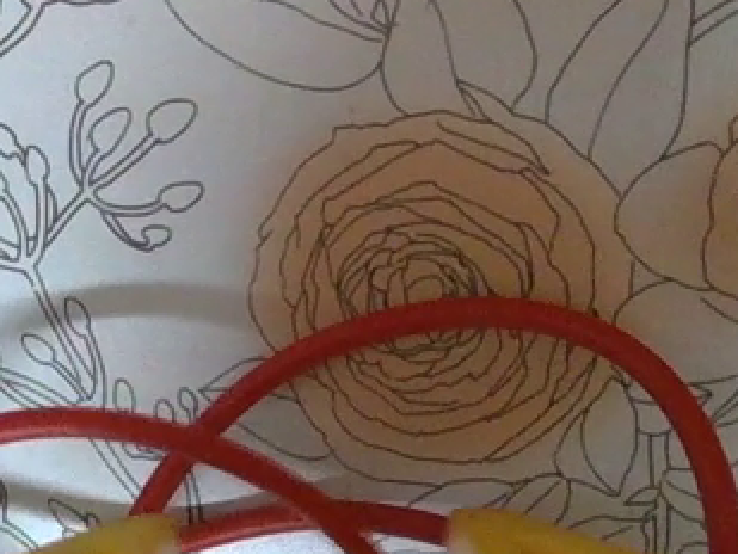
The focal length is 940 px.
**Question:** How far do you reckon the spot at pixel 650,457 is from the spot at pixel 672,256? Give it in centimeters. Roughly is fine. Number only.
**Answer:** 2

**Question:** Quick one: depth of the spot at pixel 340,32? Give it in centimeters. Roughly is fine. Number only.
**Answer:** 9

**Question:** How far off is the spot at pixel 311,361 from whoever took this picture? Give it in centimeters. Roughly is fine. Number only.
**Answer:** 10

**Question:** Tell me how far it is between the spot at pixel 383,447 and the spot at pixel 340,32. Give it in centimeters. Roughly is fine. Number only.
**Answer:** 5

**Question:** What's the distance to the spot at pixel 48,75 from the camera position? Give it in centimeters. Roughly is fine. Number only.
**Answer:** 10

